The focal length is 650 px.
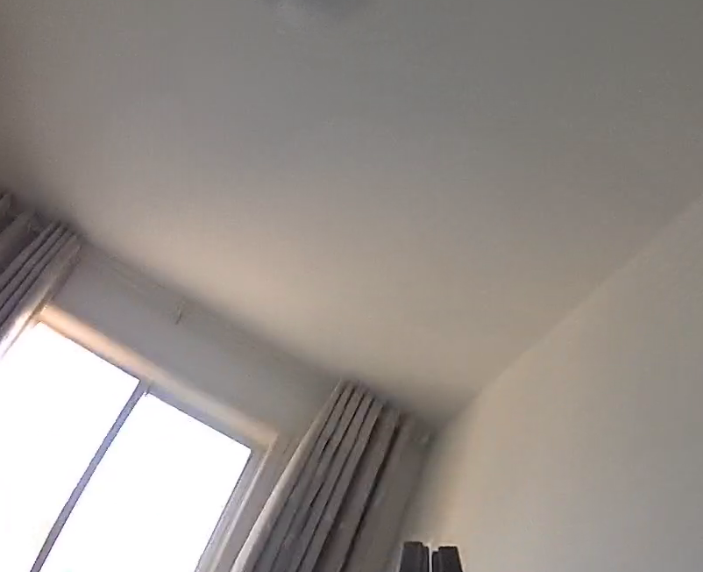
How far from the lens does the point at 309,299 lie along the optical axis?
9.021 ft

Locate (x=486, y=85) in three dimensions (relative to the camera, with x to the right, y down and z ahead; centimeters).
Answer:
(38.8, -61.8, 189.3)

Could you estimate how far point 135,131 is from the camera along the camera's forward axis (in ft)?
8.05

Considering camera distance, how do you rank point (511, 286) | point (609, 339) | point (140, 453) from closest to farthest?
point (609, 339) → point (511, 286) → point (140, 453)

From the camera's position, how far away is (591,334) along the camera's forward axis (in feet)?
6.65

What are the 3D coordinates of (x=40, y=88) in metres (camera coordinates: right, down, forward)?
(-1.307, -0.870, 2.443)

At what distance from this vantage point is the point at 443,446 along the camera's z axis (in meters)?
2.82

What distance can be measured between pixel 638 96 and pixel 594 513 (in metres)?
1.19

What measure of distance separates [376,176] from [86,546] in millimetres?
1850

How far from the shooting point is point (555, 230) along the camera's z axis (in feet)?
6.95

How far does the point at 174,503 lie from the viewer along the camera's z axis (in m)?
2.62

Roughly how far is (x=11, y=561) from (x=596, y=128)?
2658 mm

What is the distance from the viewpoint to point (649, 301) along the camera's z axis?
1764 millimetres

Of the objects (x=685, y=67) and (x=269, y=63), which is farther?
(x=269, y=63)

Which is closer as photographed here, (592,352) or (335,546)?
(592,352)

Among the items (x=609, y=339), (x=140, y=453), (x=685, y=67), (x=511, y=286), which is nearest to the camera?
(x=685, y=67)

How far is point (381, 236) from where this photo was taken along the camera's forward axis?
239.6cm

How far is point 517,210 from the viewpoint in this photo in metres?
2.13

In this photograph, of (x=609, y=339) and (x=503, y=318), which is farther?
(x=503, y=318)

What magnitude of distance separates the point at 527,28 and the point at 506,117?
30.2cm

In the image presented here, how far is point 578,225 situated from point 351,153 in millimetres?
799

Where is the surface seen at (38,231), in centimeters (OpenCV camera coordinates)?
(-153.6, -32.0, 294.7)

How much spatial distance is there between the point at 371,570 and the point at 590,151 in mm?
1845
